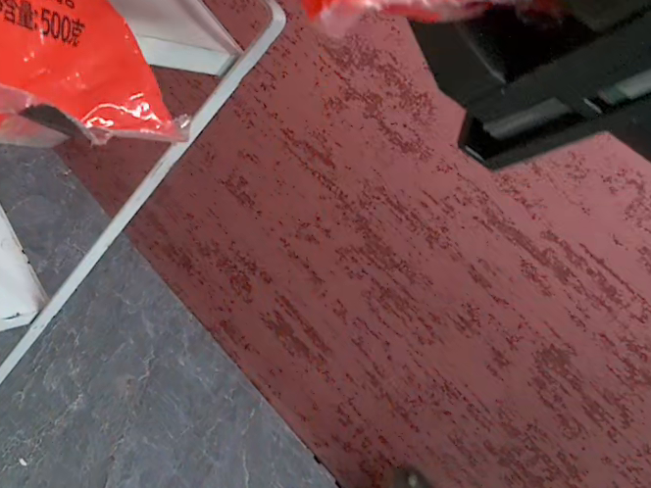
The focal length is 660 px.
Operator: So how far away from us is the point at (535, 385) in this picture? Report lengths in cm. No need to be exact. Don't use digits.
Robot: seventy-one centimetres
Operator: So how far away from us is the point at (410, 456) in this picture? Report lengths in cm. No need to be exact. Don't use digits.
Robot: seventy-seven centimetres
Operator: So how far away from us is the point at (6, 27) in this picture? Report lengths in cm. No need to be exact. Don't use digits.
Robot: twelve centimetres
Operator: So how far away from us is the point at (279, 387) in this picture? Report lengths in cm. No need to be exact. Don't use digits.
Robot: seventy-nine centimetres
